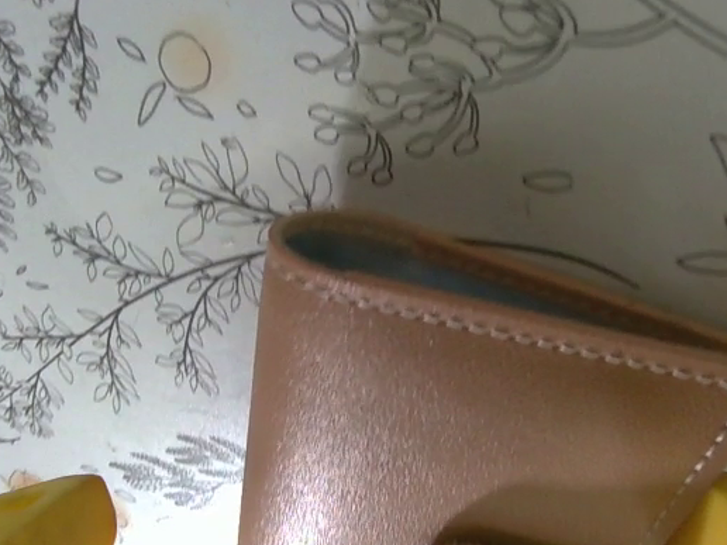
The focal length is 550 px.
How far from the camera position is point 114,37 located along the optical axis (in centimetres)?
8.9

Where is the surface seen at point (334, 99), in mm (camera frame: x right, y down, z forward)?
(-4, -26, 84)

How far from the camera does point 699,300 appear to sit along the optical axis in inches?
3.20

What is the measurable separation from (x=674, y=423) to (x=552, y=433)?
0.016 meters

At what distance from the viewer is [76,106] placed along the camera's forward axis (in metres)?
0.097

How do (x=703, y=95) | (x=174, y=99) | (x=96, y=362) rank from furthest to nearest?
(x=96, y=362) > (x=174, y=99) > (x=703, y=95)

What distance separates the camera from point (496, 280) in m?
0.082

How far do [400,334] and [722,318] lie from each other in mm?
51

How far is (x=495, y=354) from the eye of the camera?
71 mm

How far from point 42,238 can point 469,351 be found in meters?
0.092

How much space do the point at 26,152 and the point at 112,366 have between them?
0.050 m

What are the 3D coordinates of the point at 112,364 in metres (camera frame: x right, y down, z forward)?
(-0.058, 0.021, 0.127)

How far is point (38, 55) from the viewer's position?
0.095m

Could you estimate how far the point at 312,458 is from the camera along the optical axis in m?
0.084

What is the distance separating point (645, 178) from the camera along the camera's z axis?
76mm

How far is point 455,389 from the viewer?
0.074 metres

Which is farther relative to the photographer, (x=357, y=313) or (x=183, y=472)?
(x=183, y=472)

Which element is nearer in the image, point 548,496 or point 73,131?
point 548,496

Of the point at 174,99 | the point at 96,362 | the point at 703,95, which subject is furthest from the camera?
the point at 96,362

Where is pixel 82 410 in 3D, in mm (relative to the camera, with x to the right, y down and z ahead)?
(-71, 35, 139)

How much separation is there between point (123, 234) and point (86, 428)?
64mm

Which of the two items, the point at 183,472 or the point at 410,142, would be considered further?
the point at 183,472

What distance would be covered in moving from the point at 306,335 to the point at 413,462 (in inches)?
0.99
